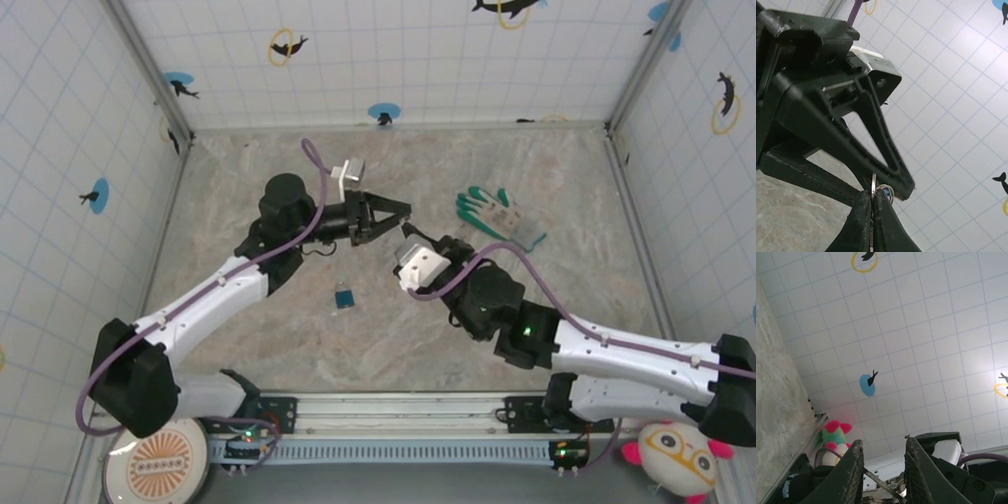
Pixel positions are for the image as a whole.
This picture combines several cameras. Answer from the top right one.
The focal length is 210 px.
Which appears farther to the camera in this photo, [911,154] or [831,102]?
[911,154]

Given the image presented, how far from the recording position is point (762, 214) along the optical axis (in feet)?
1.272

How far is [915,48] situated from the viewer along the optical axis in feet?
2.182

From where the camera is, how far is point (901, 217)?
69.1 cm

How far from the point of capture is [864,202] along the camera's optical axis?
7.9 centimetres

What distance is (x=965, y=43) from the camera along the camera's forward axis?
613mm

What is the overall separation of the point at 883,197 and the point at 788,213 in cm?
43.4

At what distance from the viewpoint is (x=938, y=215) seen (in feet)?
2.126

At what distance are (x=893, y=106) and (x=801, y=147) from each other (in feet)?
1.913

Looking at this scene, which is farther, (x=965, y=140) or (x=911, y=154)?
(x=911, y=154)

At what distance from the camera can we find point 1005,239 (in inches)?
23.02

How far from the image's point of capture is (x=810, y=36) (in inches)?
3.68

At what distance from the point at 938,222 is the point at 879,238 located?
66.9 centimetres

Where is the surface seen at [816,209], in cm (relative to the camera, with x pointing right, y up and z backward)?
(-16.1, -20.5, -49.0)

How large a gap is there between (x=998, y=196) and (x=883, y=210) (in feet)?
2.068

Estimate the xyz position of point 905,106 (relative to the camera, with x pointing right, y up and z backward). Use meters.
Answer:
(0.075, 0.064, -0.681)

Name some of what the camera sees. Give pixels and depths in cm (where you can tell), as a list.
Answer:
- key (873, 184): 10.0 cm
- small ring (888, 193)

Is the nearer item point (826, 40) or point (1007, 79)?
point (826, 40)
